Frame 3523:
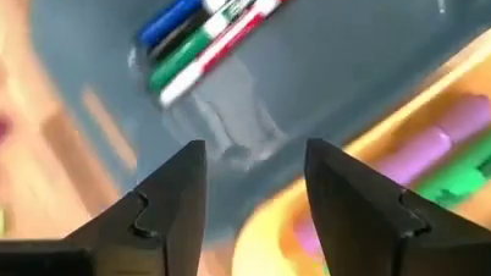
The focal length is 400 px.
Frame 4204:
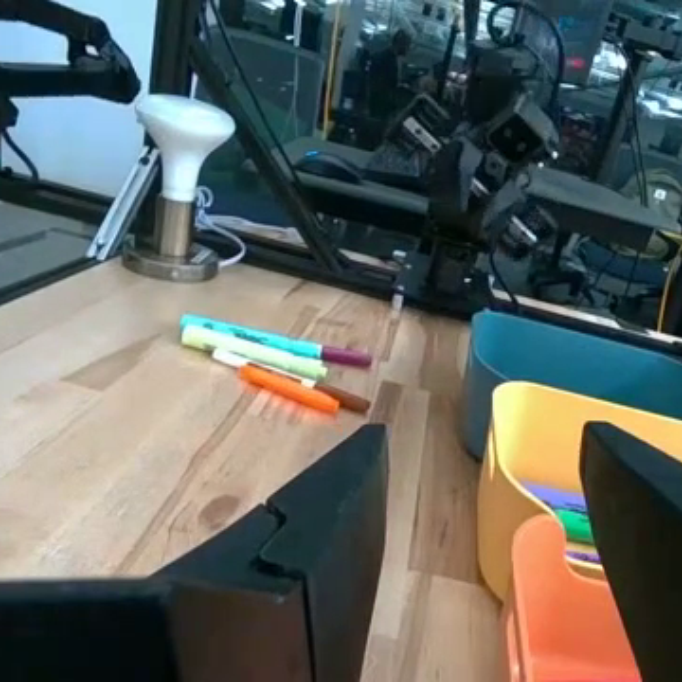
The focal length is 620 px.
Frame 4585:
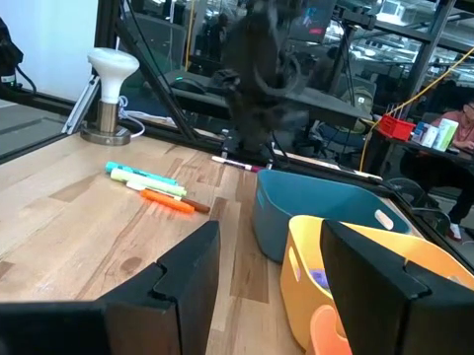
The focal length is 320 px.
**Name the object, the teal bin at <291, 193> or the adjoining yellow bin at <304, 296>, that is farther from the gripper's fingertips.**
the teal bin

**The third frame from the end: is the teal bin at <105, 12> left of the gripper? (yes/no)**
yes

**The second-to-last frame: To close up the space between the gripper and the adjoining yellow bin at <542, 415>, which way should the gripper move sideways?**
right

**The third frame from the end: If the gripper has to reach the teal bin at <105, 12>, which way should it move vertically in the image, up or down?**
up

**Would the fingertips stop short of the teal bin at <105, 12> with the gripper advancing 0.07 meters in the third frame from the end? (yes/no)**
yes

